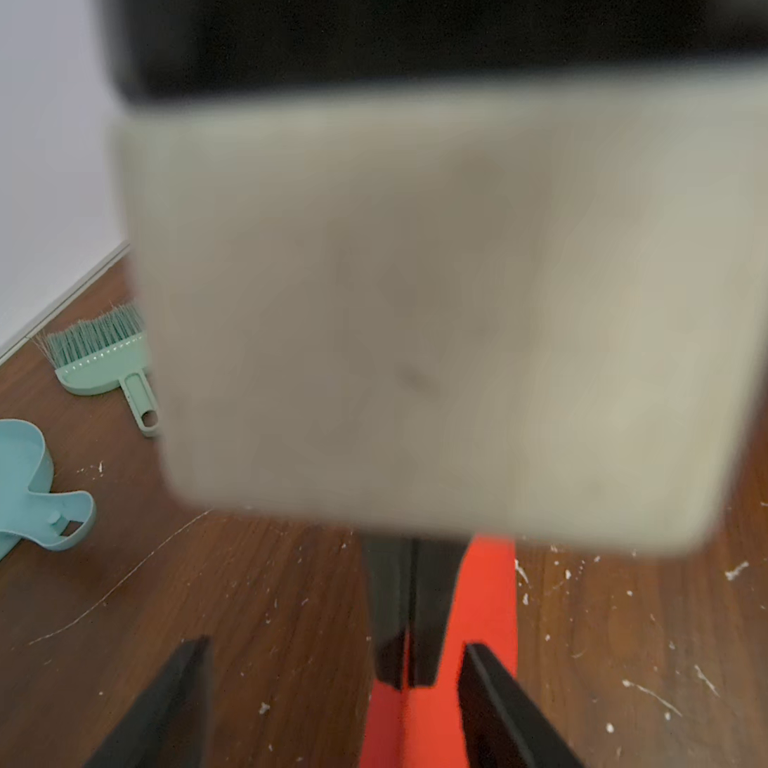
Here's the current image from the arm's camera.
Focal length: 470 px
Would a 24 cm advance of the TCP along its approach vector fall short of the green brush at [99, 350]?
yes
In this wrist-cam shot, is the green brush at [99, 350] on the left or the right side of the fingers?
left
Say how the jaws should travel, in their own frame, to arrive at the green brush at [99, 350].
left 21.6 cm, then down 9.0 cm, then forward 35.0 cm
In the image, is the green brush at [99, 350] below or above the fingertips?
above
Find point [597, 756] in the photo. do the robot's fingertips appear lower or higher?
higher
